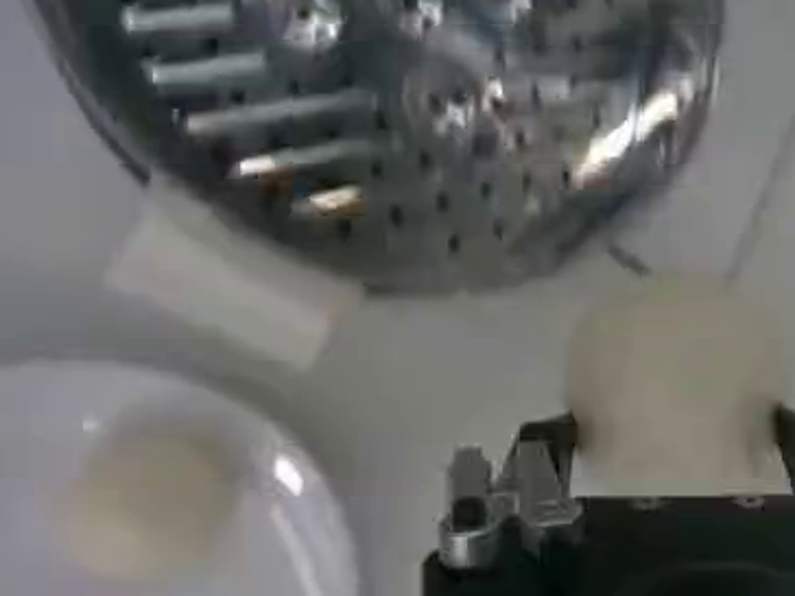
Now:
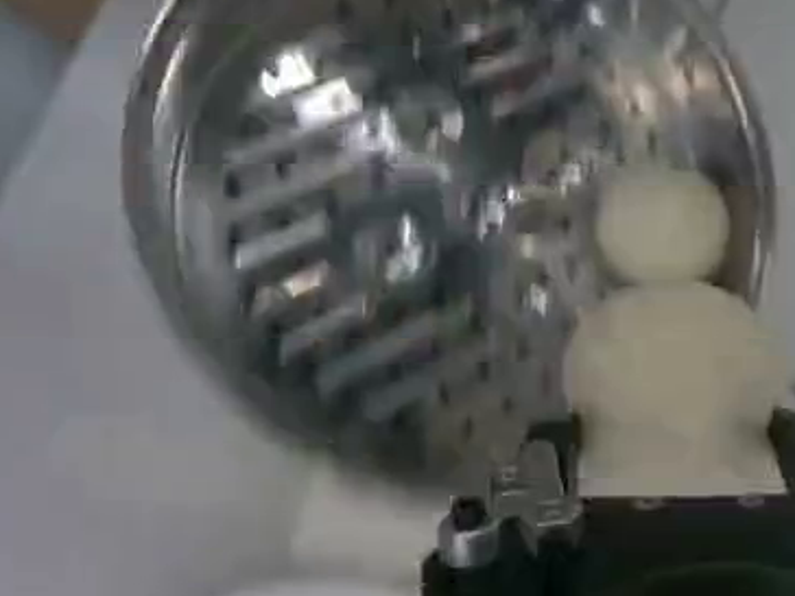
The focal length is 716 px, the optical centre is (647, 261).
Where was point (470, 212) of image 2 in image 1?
[397, 8]
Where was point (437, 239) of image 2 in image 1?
[352, 18]
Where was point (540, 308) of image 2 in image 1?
[457, 123]
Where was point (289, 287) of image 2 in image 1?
[178, 18]
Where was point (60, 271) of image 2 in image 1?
out of view
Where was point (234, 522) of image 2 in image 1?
[67, 298]
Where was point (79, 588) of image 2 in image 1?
out of view
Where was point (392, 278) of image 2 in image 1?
[297, 45]
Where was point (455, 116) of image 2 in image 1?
out of view
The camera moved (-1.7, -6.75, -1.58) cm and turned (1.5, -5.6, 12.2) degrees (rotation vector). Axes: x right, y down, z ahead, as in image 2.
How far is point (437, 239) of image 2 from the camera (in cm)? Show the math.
Match in image 1: (352, 18)
Lens distortion: small
Corrected for the turn = (352, 18) rotated by (-1.5, 5.6, -12.2) degrees = (392, 105)
Disparity in y = 105 - 239 = -134 px
Pixels from centre = 105 - 261 = -156 px
Depth = (focal length * move down - pixels from centre * move ahead) / disparity = (716 * (-6.75) - (-156) * (-1.58)) / (-134) = (-4833 - 246.48) / (-134) = -5079.48 / (-134) = 37.9 cm
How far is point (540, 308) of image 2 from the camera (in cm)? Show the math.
Match in image 1: (457, 123)
Lens distortion: small
Corrected for the turn = (457, 123) rotated by (-1.5, 5.6, -12.2) degrees = (508, 180)
Disparity in y = 180 - 308 = -128 px
Pixels from centre = 180 - 261 = -81 px
Depth = (focal length * move down - pixels from centre * move ahead) / disparity = (716 * (-6.75) - (-81) * (-1.58)) / (-128) = (-4833 - 127.98) / (-128) = -4960.98 / (-128) = 38.8 cm
